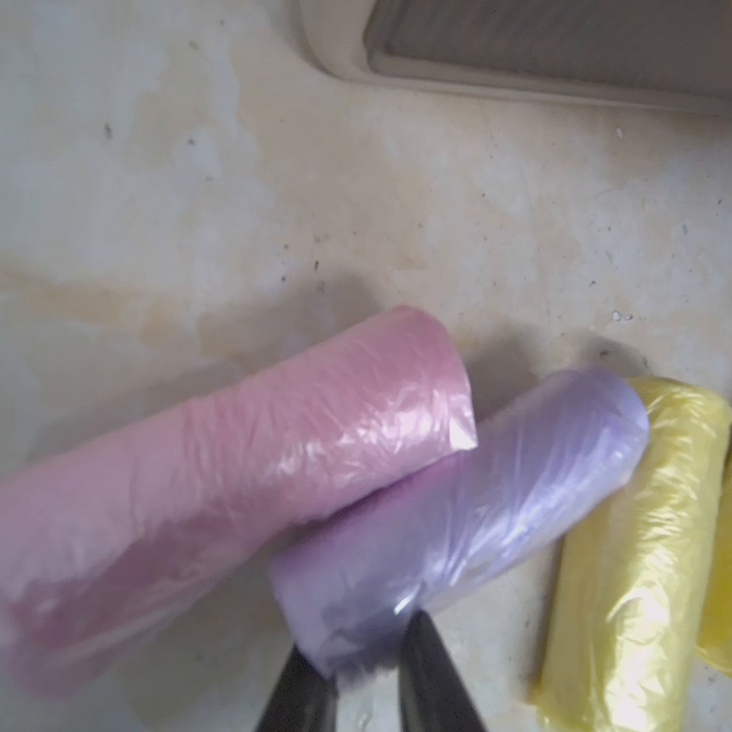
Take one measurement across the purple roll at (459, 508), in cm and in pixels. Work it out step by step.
True size ≈ 2.6 cm
Edge pixels: (430, 466), (503, 573)
Size in pixels = √((503 − 430)² + (573 − 466)²) = 130 px
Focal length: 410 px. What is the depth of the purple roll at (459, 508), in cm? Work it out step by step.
Depth = focal length × true size ÷ size in pixels = 410 × 2.6 ÷ 130 = 8.2 cm
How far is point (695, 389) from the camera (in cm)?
12.4
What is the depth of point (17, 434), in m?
0.086
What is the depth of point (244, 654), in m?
0.100
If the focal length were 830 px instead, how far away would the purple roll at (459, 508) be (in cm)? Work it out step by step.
Depth = focal length × true size ÷ size in pixels = 830 × 2.6 ÷ 130 = 16.6 cm
